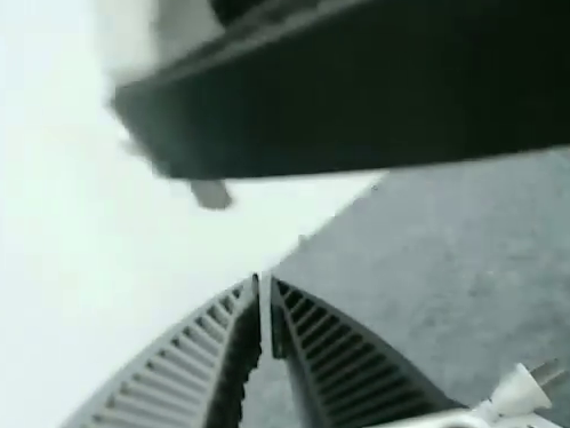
<question>Which one is closer to the lens, the dark blurred bar @ (432, 60) or the spot at pixel (272, 243), in this image?</question>
<answer>the dark blurred bar @ (432, 60)</answer>
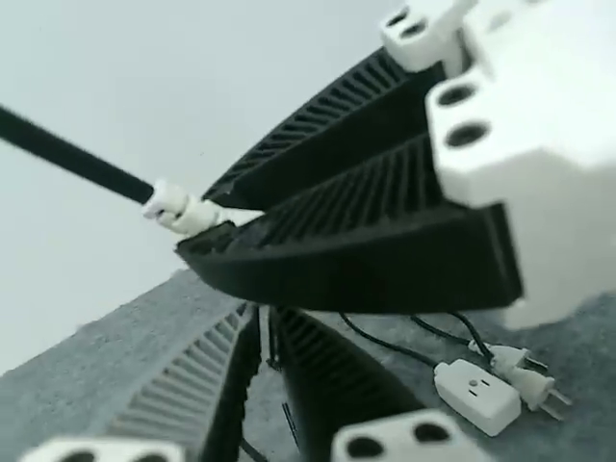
<question>Which one is closer to the lens, the spot at pixel (237, 192) or the white socket @ (474, 395), in this image?</question>
<answer>the spot at pixel (237, 192)</answer>
